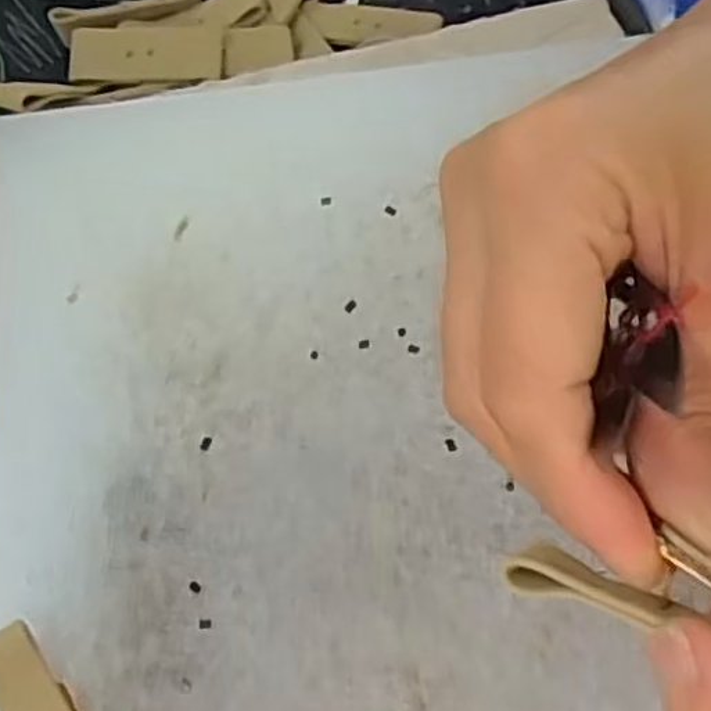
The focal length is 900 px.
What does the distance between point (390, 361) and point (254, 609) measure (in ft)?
0.27

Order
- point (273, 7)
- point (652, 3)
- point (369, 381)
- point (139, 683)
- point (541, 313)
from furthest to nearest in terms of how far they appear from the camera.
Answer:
point (652, 3), point (273, 7), point (369, 381), point (139, 683), point (541, 313)

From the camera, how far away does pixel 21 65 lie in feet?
1.24

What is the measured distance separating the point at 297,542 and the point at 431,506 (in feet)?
0.13

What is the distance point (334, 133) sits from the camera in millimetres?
306

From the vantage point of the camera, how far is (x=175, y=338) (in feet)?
0.90

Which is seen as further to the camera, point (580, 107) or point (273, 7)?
point (273, 7)

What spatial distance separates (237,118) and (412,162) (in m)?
0.06

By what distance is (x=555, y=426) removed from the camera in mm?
148

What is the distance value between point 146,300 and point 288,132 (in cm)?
7.8

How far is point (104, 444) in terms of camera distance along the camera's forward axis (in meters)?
0.26

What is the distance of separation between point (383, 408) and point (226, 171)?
0.10 metres

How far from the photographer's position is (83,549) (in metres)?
0.25

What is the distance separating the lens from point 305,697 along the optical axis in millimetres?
234

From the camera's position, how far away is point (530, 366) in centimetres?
14.8

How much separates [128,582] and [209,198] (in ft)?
0.41

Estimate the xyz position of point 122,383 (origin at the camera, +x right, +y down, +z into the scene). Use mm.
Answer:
(-71, 8, 269)

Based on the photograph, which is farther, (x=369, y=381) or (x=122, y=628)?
(x=369, y=381)

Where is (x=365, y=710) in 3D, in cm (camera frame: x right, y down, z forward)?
(0.2, 9.2, 23.3)

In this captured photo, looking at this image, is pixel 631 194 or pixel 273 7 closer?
pixel 631 194

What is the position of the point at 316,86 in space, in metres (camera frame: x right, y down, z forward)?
(-0.014, -0.094, 0.316)

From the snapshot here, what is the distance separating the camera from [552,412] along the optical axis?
14.8 centimetres

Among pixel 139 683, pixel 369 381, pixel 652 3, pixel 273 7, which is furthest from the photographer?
pixel 652 3
